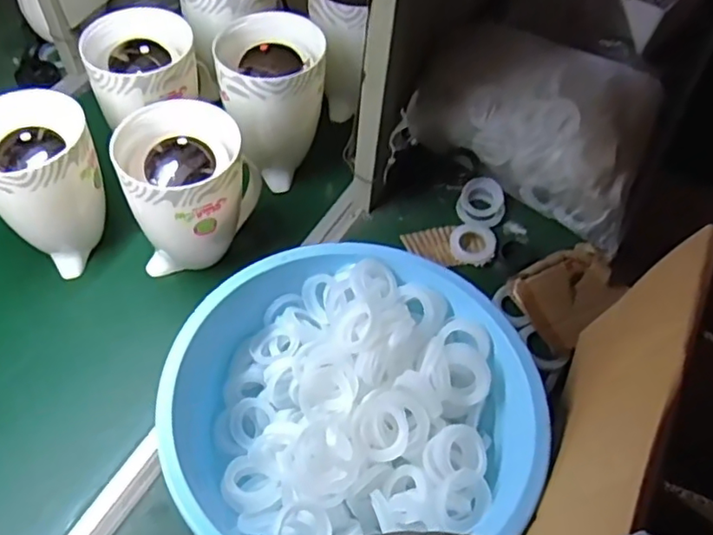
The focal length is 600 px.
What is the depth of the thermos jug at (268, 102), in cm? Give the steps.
Edges: (273, 11), (273, 193)
True size ≈ 26.4 cm
Size in pixels = 193 - 11 = 182 px
Distance = focal length · true size / size in pixels = 600 · 26.4 / 182 = 87.0 cm
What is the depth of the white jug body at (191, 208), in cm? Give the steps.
Edges: (158, 101), (211, 266)
True size ≈ 22.6 cm
Size in pixels = √((211 - 158)² + (266 - 101)²) = 173 px
Distance = focal length · true size / size in pixels = 600 · 22.6 / 173 = 78.4 cm
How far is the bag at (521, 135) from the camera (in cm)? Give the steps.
Edges: (436, 55), (638, 173)
True size ≈ 33.2 cm
Size in pixels = √((638 - 436)² + (173 - 55)²) = 234 px
Distance = focal length · true size / size in pixels = 600 · 33.2 / 234 = 85.1 cm
